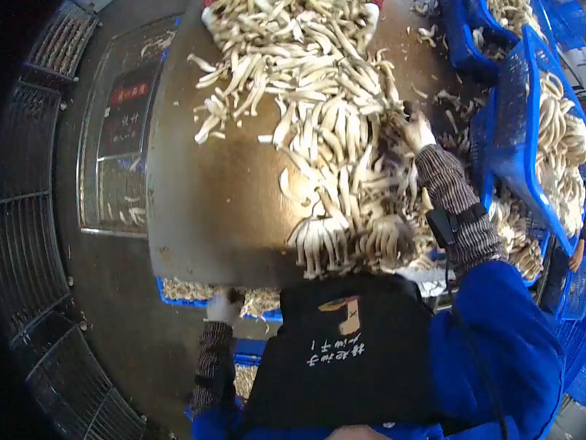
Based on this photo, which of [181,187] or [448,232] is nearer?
[448,232]

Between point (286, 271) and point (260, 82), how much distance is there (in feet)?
1.570

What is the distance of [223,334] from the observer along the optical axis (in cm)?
44.4

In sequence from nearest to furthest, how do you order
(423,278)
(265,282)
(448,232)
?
(448,232) → (265,282) → (423,278)

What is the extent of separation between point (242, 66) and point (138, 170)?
2.091 feet

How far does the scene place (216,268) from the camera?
57.5cm

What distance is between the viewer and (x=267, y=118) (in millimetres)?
509

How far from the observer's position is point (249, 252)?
1.870 feet

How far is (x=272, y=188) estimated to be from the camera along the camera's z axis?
543mm

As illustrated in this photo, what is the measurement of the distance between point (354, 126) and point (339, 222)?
9.09 inches

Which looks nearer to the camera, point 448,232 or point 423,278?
point 448,232

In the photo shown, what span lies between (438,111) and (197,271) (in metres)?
0.837

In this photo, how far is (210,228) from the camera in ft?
1.821

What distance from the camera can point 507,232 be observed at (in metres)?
0.427

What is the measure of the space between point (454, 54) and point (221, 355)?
110.2 cm

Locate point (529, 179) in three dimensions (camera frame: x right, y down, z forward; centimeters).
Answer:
(38.3, -6.9, 20.6)

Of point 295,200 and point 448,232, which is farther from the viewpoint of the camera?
point 295,200

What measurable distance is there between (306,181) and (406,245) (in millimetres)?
297

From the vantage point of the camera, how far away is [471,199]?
300 millimetres

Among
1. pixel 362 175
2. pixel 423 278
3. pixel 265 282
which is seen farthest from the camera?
pixel 423 278

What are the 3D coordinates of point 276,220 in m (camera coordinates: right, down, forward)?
(-0.041, 0.001, 0.554)

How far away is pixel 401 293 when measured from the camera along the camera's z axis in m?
0.445

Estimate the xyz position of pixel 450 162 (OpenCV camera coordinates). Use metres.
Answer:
(0.281, -0.106, 0.321)
